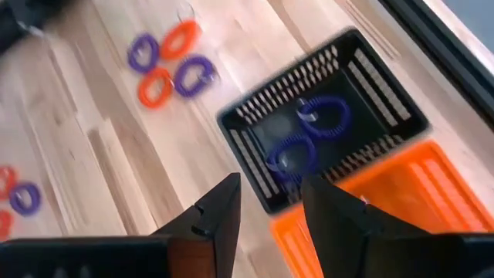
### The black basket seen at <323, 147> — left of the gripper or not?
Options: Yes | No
No

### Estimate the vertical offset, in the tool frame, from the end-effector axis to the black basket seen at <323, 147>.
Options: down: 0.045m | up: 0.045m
down: 0.045m

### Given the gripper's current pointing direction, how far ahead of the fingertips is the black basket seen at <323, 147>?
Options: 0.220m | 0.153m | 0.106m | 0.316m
0.153m

